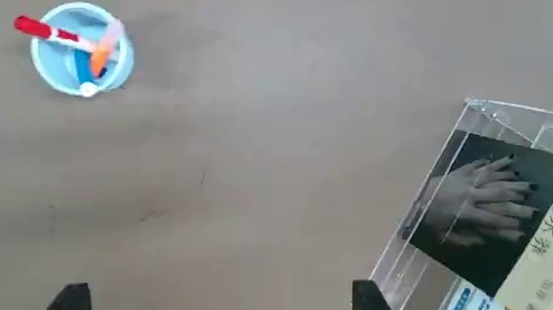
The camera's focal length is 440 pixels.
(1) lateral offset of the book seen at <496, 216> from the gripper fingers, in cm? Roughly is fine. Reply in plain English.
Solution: Taken left-right from the claw, the book seen at <496, 216> is located 28 cm to the right.
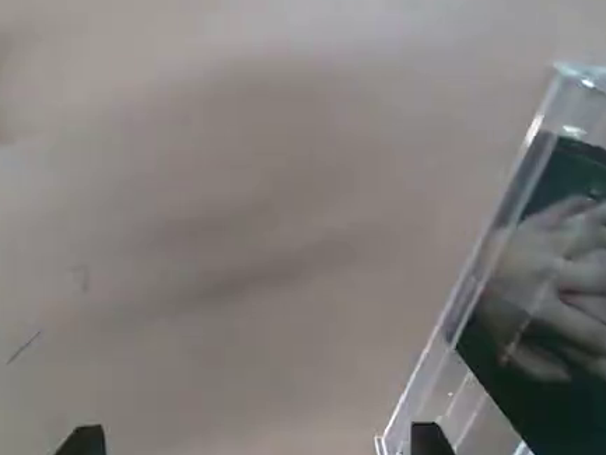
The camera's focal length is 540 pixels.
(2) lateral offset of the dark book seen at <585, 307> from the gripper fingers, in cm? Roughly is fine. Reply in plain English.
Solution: Taken left-right from the claw, the dark book seen at <585, 307> is located 17 cm to the right.
